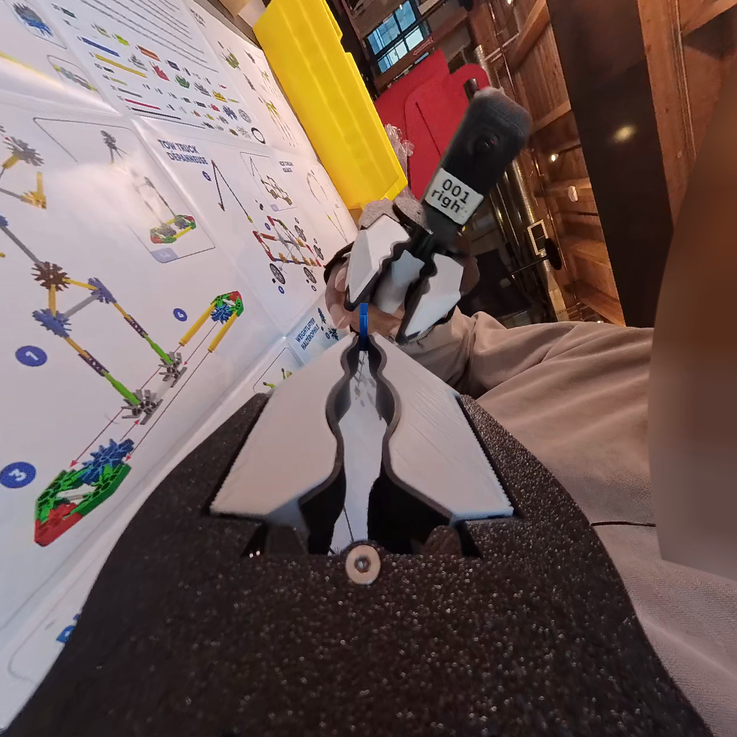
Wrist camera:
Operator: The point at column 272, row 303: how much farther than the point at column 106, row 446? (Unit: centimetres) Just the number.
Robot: 12.3
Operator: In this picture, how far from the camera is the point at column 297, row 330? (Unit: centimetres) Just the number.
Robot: 24.3
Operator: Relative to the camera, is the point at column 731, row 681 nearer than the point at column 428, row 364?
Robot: yep
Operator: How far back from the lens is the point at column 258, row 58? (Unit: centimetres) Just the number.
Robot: 41.7
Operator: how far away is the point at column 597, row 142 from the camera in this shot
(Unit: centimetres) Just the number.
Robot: 331.4
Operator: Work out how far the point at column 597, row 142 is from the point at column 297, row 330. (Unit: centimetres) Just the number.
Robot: 463.4
